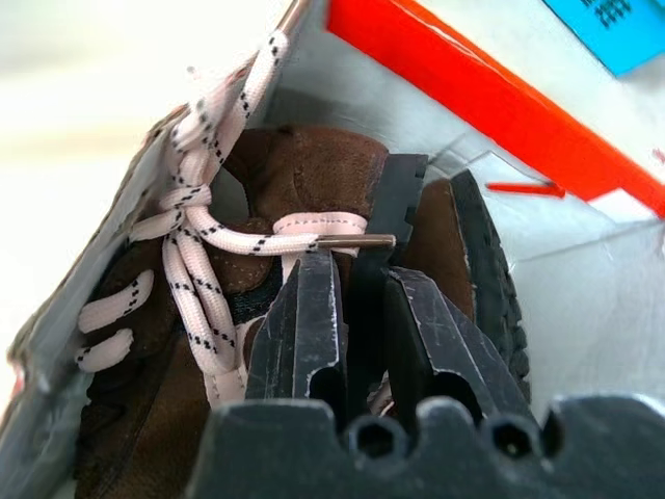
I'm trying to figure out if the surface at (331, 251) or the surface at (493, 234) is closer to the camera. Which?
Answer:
The surface at (331, 251), it seems.
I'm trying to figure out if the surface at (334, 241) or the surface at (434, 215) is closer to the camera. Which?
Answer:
The surface at (334, 241), it seems.
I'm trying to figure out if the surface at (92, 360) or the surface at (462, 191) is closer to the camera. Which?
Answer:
The surface at (92, 360), it seems.
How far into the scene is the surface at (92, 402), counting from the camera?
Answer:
That's 93 mm.
